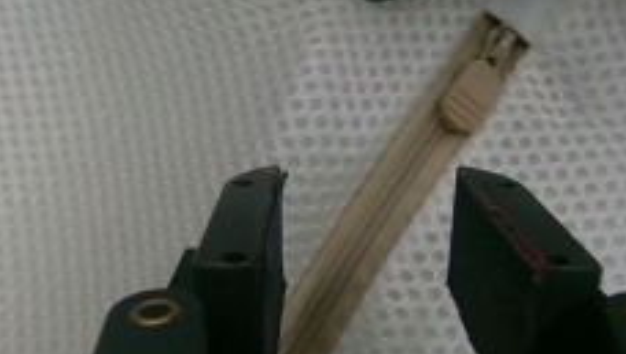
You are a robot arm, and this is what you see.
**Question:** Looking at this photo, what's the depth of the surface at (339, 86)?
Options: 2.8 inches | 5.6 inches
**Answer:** 5.6 inches

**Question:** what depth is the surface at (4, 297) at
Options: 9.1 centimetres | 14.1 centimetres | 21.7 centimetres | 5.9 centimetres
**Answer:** 14.1 centimetres

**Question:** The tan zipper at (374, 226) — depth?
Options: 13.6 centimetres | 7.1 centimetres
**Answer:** 13.6 centimetres

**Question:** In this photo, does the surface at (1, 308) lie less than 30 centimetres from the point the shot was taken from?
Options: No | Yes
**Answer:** Yes

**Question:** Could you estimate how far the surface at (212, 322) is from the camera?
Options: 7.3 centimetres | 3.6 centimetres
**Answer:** 7.3 centimetres

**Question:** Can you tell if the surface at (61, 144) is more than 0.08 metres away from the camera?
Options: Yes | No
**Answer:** Yes

